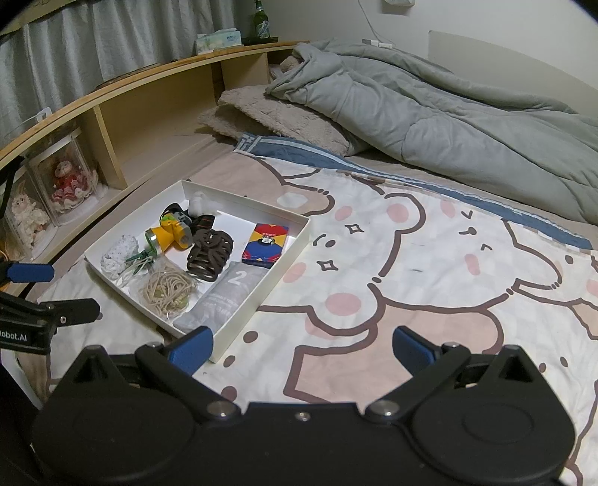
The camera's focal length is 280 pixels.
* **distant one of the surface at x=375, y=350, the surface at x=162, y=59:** the surface at x=162, y=59
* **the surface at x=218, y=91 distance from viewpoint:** 105.3 centimetres
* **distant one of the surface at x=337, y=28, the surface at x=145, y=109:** the surface at x=337, y=28
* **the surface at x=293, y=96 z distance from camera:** 66.5 centimetres
